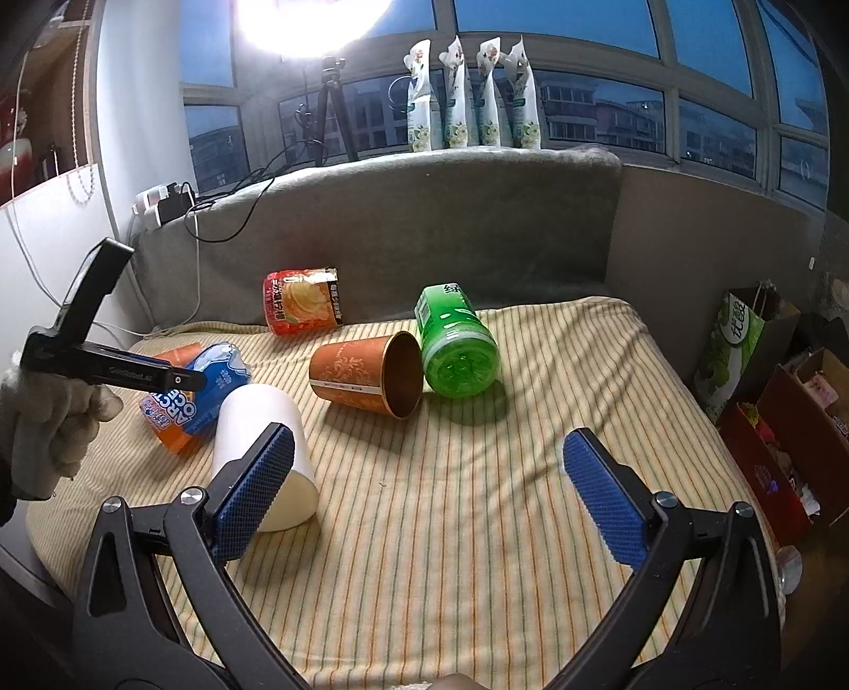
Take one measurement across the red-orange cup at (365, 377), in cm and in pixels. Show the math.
Real size ≈ 5.6 cm
Edges: (361, 340), (370, 411)
Size in pixels = √((370 - 361)² + (411 - 340)²) = 72 px
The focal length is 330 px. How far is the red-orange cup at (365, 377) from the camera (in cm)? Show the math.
Distance from the camera = focal length × real size / size in pixels = 330 × 5.6 / 72 = 25.7 cm
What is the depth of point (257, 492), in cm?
7.9
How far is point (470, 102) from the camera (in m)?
0.446
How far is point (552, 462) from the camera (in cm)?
21.2
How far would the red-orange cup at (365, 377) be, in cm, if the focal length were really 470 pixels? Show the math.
Distance from the camera = focal length × real size / size in pixels = 470 × 5.6 / 72 = 36.6 cm
